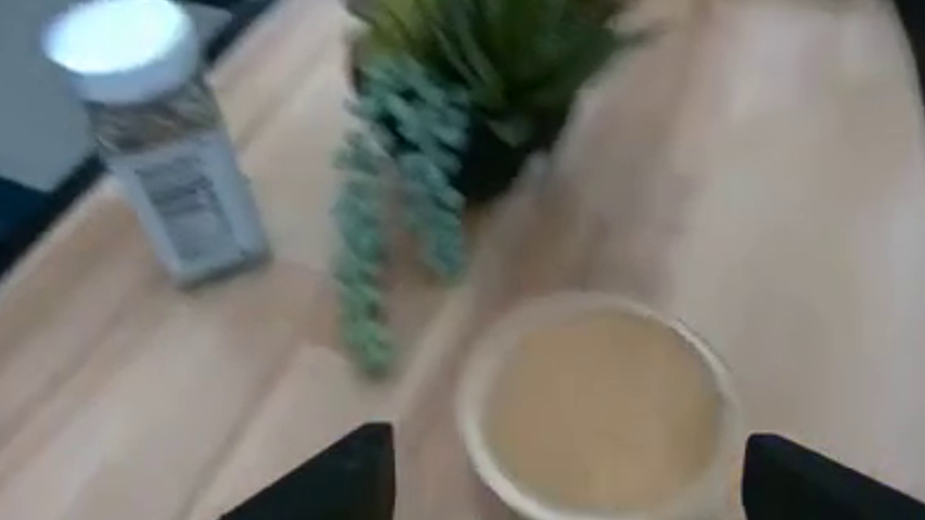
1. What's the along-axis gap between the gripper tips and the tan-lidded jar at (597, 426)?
About 1.8 in
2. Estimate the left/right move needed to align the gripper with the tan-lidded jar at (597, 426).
0.3 in to the right
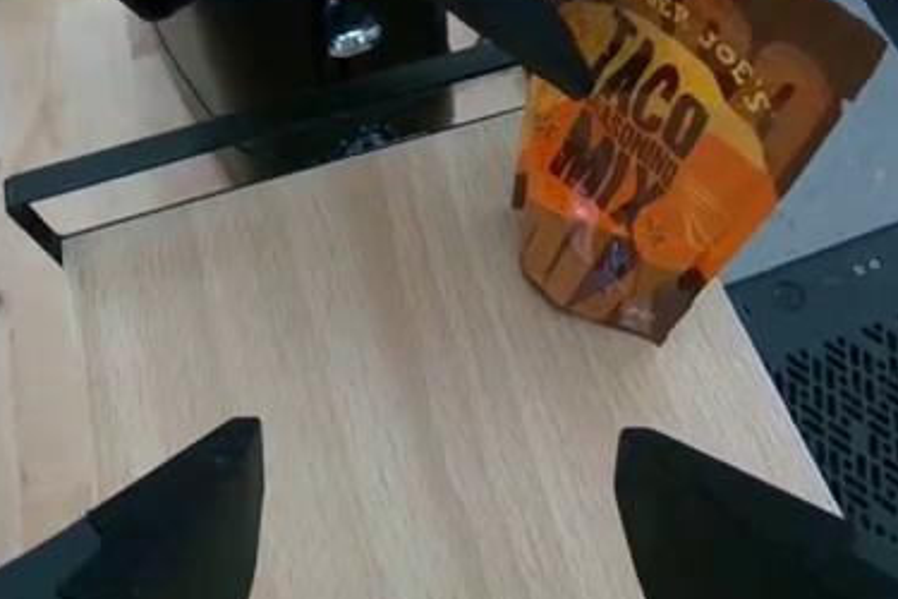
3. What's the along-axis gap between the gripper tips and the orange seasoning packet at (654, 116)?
About 3.3 in
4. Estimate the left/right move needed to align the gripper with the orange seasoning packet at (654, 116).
2.1 in to the right
